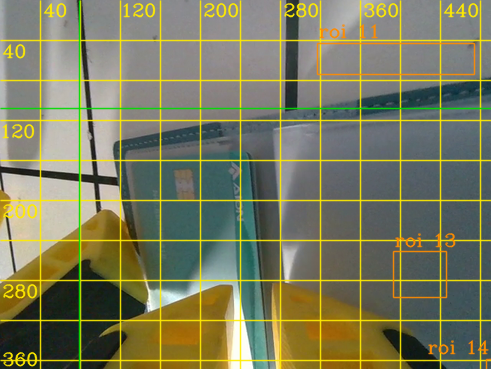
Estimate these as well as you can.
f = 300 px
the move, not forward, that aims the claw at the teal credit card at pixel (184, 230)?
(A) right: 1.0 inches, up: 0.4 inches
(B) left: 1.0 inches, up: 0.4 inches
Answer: B
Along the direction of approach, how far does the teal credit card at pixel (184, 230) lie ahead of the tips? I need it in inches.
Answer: 1.0 inches.
